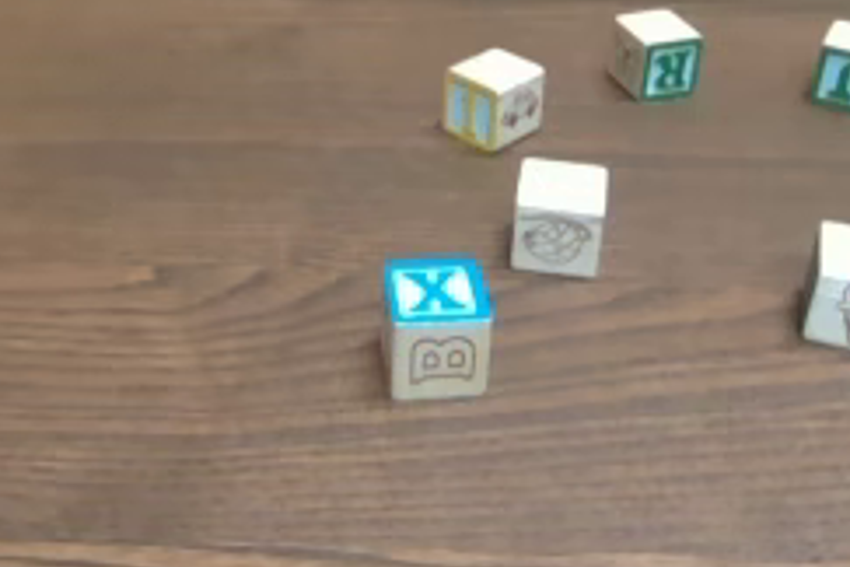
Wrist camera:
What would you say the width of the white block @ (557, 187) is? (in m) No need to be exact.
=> 0.03 m
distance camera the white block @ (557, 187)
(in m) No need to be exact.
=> 0.40 m
